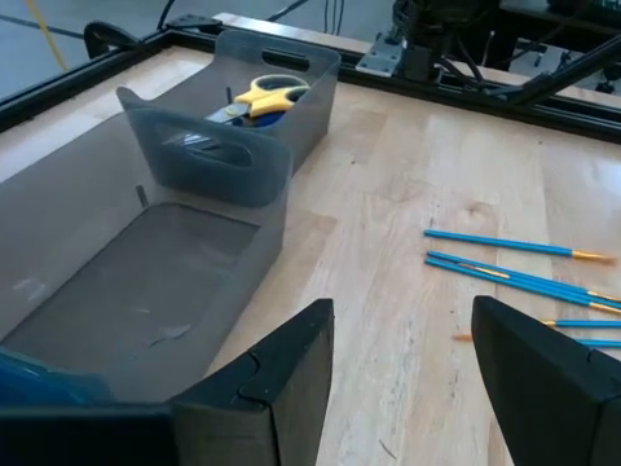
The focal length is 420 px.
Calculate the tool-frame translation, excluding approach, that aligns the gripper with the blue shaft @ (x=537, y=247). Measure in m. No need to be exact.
Right by 0.14 meters / down by 0.08 meters
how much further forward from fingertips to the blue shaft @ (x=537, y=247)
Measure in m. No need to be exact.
Approximately 0.24 meters
